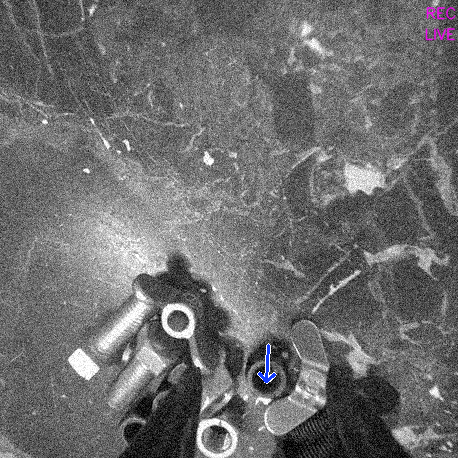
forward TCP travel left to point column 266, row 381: 1 inch
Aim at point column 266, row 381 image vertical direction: down
